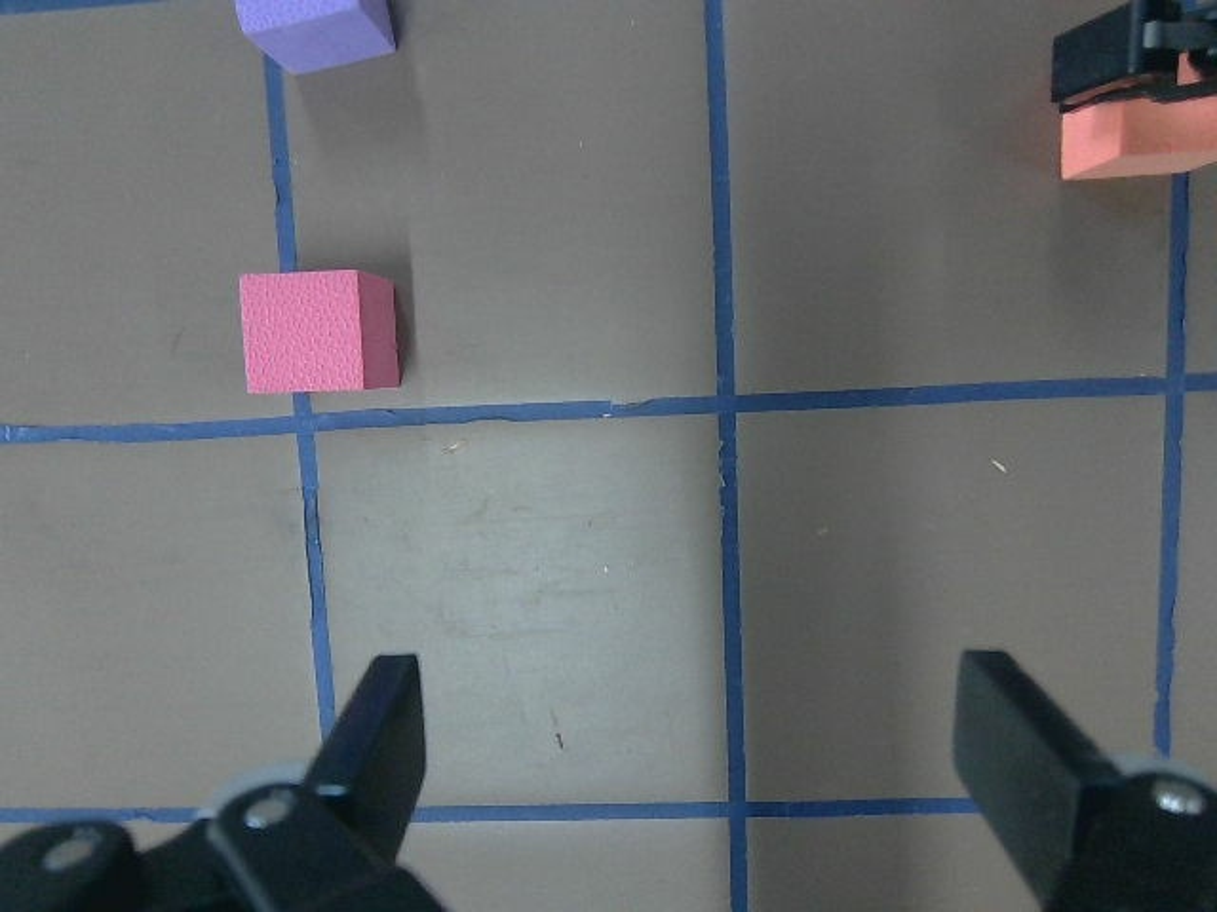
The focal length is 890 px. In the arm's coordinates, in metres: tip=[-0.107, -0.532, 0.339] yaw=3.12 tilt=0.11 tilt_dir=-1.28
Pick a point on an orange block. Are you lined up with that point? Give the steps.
Orange block: at (1117, 137)
Going straight down, the gripper lands at: (681, 462)
Offset right in the image ~ 0.203 m
Offset up in the image ~ 0.156 m
Image right, in the arm's axes = (cos(yaw), sin(yaw)) = (cos(3.12), sin(3.12)) = (-1.000, 0.022)
Image up, in the arm's axes = (-sin(yaw), cos(yaw)) = (-0.022, -1.000)
Move = offset right * image right + offset up * image up = 0.203 * (-1.000, 0.022) + 0.156 * (-0.022, -1.000) = (-0.206, -0.152) m
Goal = tip + move = (-0.107, -0.532) + (-0.206, -0.152) = (-0.313, -0.684) m
Length of the move = sqrt((-0.206)**2 + (-0.152)**2) = 0.256 m
Lined up (within 0.02 m)? 0.256 >= 0.02, so no
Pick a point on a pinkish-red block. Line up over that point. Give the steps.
Pinkish-red block: at (318, 331)
Going straight down, the gripper lands at: (681, 462)
Offset right in the image ~ -0.181 m
Offset up in the image ~ 0.072 m
Image right, in the arm's axes = (cos(yaw), sin(yaw)) = (cos(3.12), sin(3.12)) = (-1.000, 0.022)
Image up, in the arm's axes = (-sin(yaw), cos(yaw)) = (-0.022, -1.000)
Move = offset right * image right + offset up * image up = -0.181 * (-1.000, 0.022) + 0.072 * (-0.022, -1.000) = (0.179, -0.076) m
Goal = tip + move = (-0.107, -0.532) + (0.179, -0.076) = (0.072, -0.608) m
Length of the move = sqrt(0.179**2 + (-0.076)**2) = 0.194 m
Already lined up (within 0.02 m)? 0.194 >= 0.02, so no
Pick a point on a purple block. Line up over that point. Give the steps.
Purple block: at (310, 37)
Going straight down, the gripper lands at: (681, 462)
Offset right in the image ~ -0.183 m
Offset up in the image ~ 0.219 m
Image right, in the arm's axes = (cos(yaw), sin(yaw)) = (cos(3.12), sin(3.12)) = (-1.000, 0.022)
Image up, in the arm's axes = (-sin(yaw), cos(yaw)) = (-0.022, -1.000)
Move = offset right * image right + offset up * image up = -0.183 * (-1.000, 0.022) + 0.219 * (-0.022, -1.000) = (0.178, -0.223) m
Goal = tip + move = (-0.107, -0.532) + (0.178, -0.223) = (0.071, -0.755) m
Length of the move = sqrt(0.178**2 + (-0.223)**2) = 0.285 m
Already lined up (within 0.02 m)? 0.285 >= 0.02, so no
